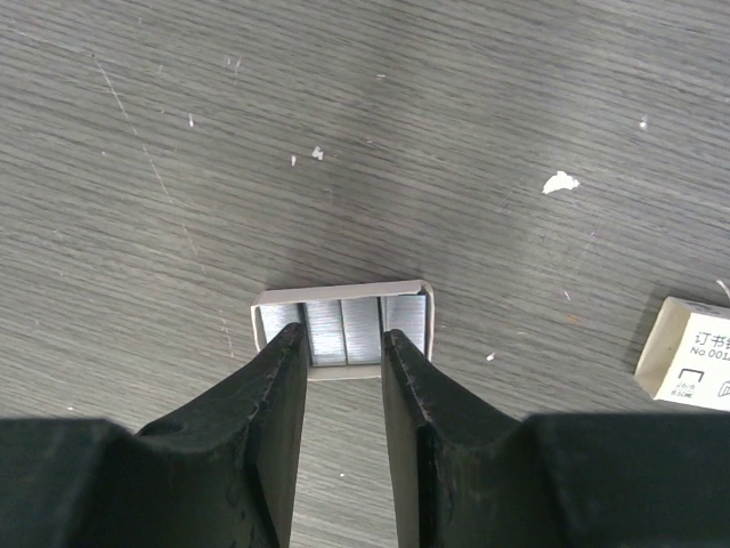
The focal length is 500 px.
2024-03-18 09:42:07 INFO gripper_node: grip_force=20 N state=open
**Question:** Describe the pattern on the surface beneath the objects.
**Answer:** It has a grey, streaky wood-grain pattern with some scratches and pale chips.

**Question:** Camera distance of the small open white tray at (341, 299)? Answer in cm. Digits only.
**Answer:** 16.0

**Question:** I'm checking: the staples at (330, 343) further than 13 cm from the camera?
**Answer:** yes

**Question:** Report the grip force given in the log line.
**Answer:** 20 N

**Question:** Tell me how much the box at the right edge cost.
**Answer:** The photo doesn't show what the box cost, so I can't tell.

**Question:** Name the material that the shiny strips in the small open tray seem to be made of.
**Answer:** Metal

**Question:** I want to know how far the staples at (330, 343) is from the small open white tray at (341, 299). Answer in cm. Digits only.
**Answer:** 1.7

